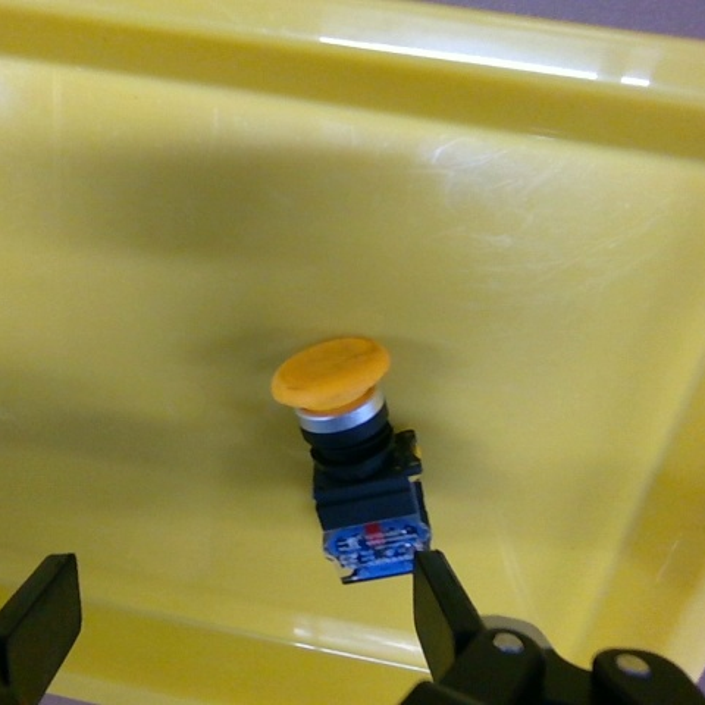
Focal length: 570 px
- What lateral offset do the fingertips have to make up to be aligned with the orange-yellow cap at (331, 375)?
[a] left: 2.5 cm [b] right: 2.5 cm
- b
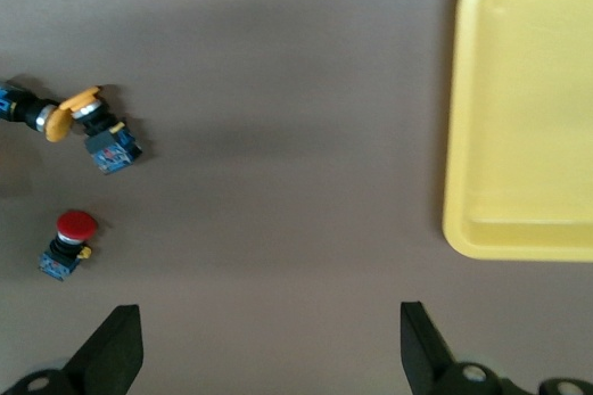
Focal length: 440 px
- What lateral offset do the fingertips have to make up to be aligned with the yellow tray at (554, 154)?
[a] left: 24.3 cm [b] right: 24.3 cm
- b
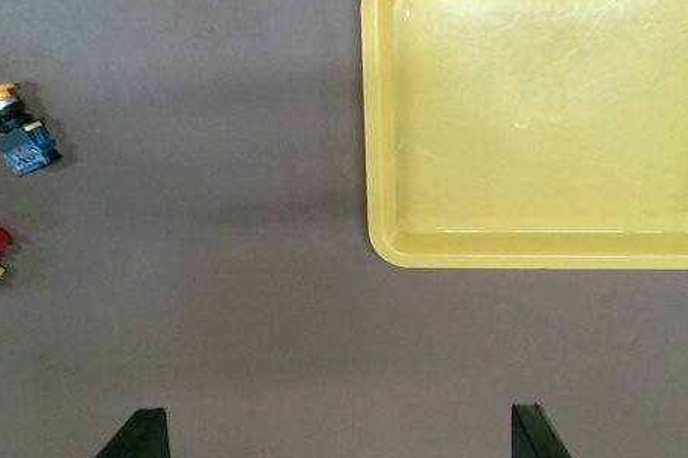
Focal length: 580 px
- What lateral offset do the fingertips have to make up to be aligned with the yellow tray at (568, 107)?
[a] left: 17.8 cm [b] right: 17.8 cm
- b
